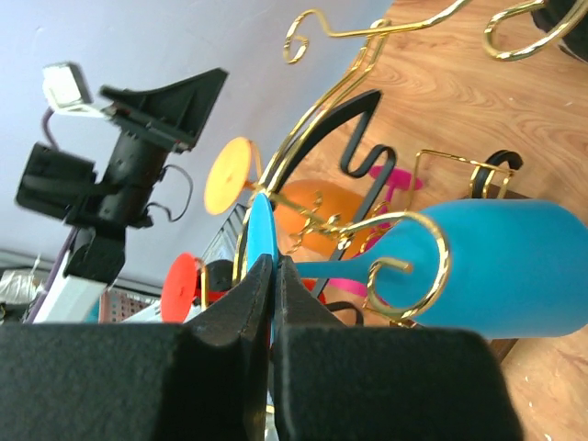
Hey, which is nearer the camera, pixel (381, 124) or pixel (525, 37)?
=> pixel (525, 37)
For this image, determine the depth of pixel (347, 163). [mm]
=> approx. 262 millimetres
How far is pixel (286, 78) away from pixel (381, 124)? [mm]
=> approx. 264 millimetres
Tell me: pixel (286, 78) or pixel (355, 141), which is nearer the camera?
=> pixel (355, 141)
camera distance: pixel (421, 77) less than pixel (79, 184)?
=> no
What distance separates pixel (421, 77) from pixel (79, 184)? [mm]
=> approx. 506 millimetres
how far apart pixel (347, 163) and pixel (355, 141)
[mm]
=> approx. 17 millimetres
